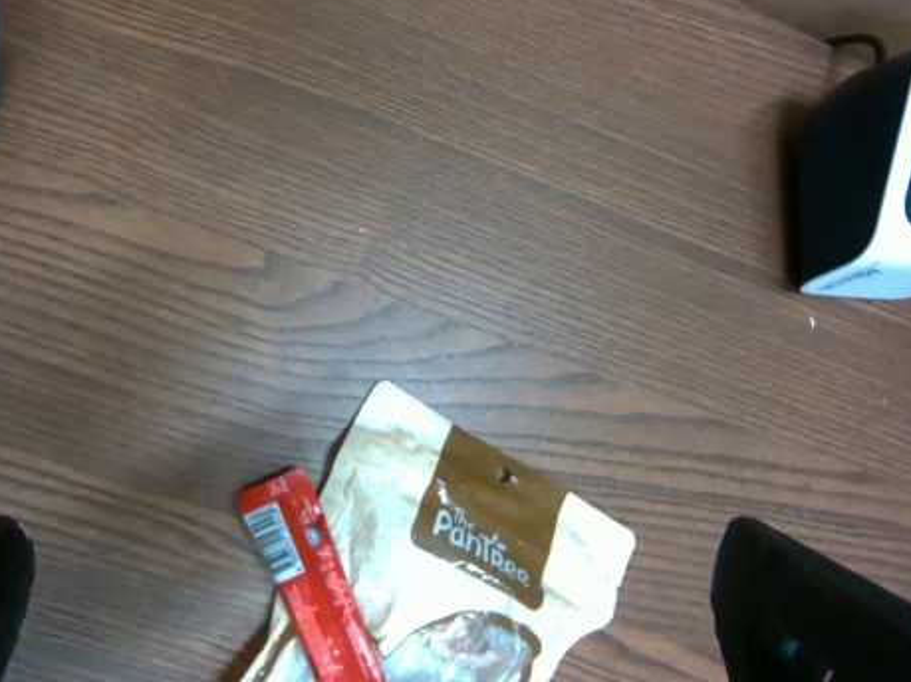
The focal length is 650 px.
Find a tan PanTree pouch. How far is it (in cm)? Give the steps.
Pixel: (485, 560)
Endpoints: (323, 491), (573, 641)
Size in pixels = √((573 - 323)² + (641 - 491)²) = 292 px
Physical size ≈ 13.7 cm
Depth = focal length · physical size / size in pixels = 650 · 13.7 / 292 = 30.5 cm
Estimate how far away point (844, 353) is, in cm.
37.4
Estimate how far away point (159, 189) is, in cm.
30.5
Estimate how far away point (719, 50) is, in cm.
38.4
